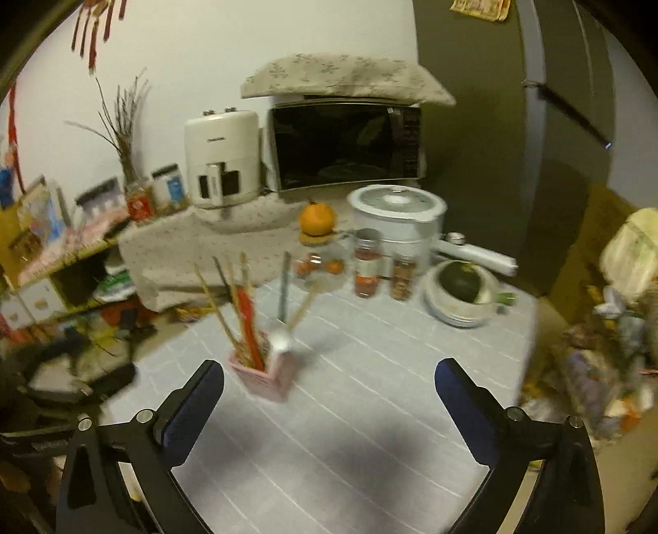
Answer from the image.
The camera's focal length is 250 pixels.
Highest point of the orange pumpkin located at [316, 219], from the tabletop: 7.3 inches.
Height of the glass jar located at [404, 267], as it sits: 4.0 inches.
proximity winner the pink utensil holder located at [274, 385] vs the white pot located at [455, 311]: The pink utensil holder.
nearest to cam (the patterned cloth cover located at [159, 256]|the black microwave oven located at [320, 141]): The black microwave oven.
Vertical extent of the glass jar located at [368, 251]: 5.6 inches.
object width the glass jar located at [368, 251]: 2.1 inches.
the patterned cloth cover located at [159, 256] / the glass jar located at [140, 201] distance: 7.5 inches.
